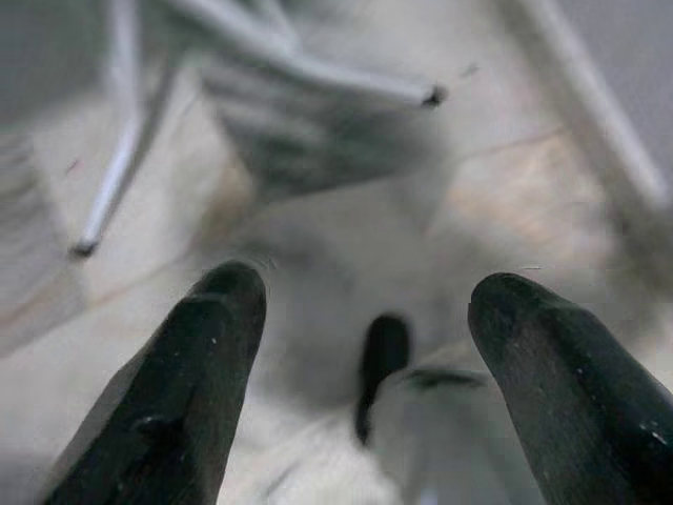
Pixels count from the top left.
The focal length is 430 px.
[request] Determine the distance from the spot at (501,51) to the floor located at (505,201). Roughly is fine.
[reply] Looks like 12 inches.
[request] Is the camera closer to the spot at (501,51) than to the floor located at (505,201)?
[reply] no
[request] Which is nearer to the camera, would you say: the spot at (266,426) or the spot at (227,400)?
[reply] The spot at (227,400) is closer to the camera.
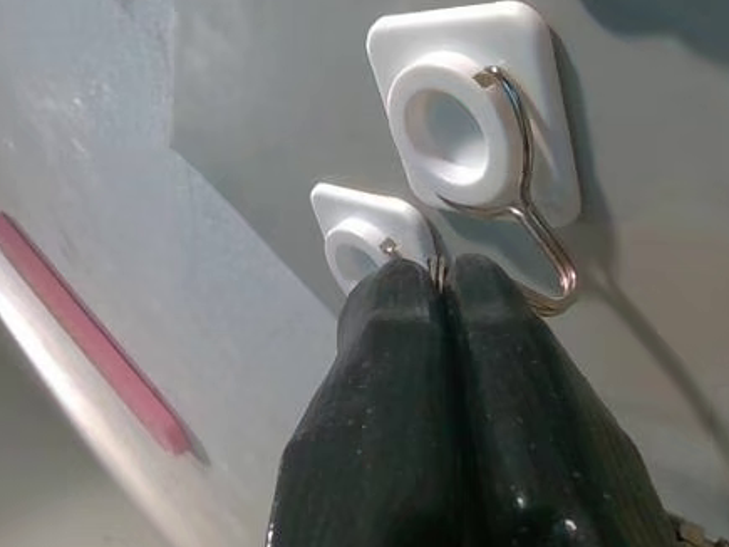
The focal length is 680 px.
[request] Determine the distance from the spot at (315,212) to the spot at (458,336). Roughly is fine.
[reply] Looks like 4 inches.
[request] Is the camera closer to the spot at (458,336) than to the spot at (253,207)?
[reply] yes
[request] Which is nearer to the camera, would you say: the spot at (617,158) or the spot at (248,146)?
[reply] The spot at (617,158) is closer to the camera.
